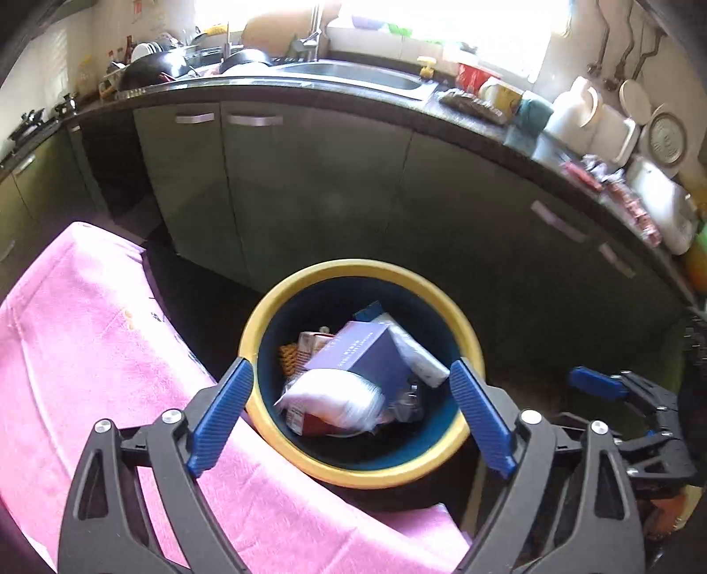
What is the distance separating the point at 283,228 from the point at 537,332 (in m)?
0.71

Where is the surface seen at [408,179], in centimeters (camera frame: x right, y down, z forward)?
(10.1, -19.1, 44.3)

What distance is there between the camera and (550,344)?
60.3 centimetres

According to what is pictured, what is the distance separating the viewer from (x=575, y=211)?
0.34 m

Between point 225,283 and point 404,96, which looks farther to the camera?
point 225,283

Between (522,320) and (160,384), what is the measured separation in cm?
71.3

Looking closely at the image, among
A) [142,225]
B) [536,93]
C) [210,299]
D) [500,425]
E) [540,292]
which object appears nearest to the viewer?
[500,425]

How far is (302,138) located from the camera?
1.464ft

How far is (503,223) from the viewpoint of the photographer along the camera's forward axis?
429mm

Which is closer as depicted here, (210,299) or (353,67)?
(353,67)

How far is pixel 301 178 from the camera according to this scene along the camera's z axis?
51.9 cm

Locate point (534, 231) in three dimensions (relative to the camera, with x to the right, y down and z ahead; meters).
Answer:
(0.338, -0.106, 0.411)

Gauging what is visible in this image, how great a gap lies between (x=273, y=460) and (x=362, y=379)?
0.11 m

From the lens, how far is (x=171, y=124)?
487 millimetres

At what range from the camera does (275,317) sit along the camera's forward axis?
0.859ft

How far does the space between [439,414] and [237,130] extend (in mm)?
611

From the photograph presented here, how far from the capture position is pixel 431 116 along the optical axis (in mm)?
342

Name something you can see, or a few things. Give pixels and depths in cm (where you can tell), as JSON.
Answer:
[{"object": "purple box", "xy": [358, 353], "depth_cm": 23.7}, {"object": "sink", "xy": [353, 75], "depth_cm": 62.4}, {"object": "white snack wrapper", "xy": [331, 397], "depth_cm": 20.3}, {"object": "pink table", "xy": [89, 353]}, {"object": "trash bin", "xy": [264, 318], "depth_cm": 24.5}]
